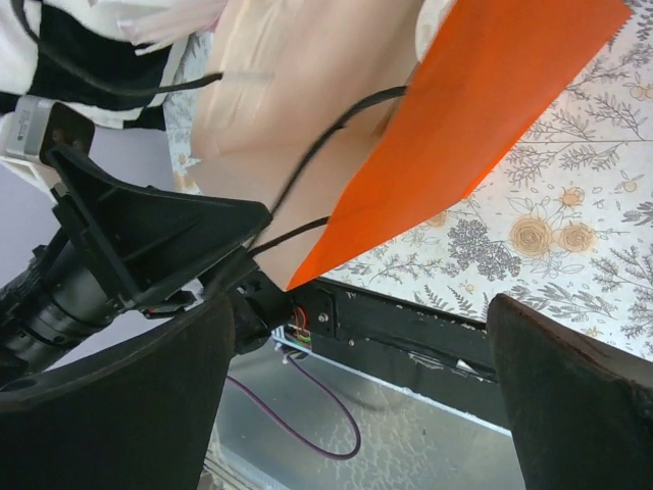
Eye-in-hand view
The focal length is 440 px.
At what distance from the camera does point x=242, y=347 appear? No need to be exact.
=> 59 cm
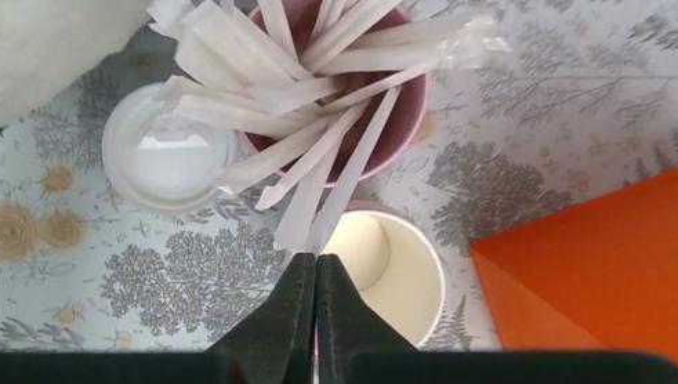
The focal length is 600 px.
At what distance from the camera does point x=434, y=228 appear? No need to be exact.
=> 47 cm
